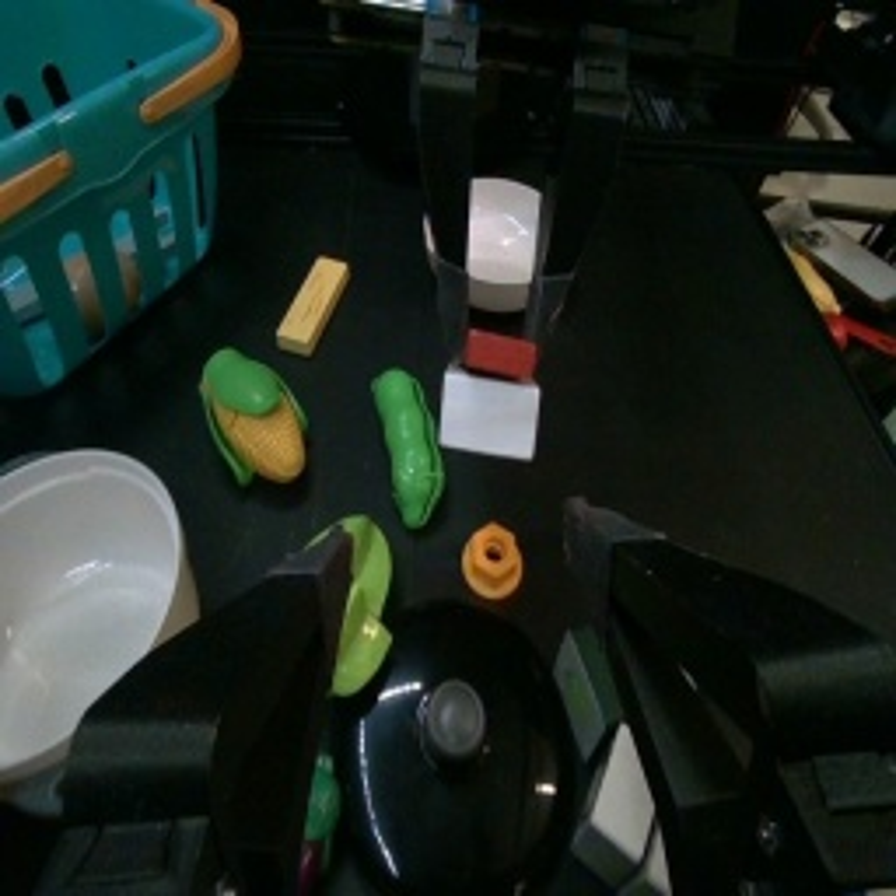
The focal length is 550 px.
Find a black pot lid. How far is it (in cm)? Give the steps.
Location: (439, 719)
Edges: (344, 749), (572, 749)
Apparent size = 572 - 344 = 228 px
True size ~ 10.4 cm
Distance = focal length * true size / apparent size = 550 * 10.4 / 228 = 25.1 cm
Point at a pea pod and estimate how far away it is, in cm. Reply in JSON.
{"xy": [407, 449], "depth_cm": 31.9}
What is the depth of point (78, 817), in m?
0.07
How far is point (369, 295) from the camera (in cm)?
42.7
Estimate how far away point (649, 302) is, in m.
0.45
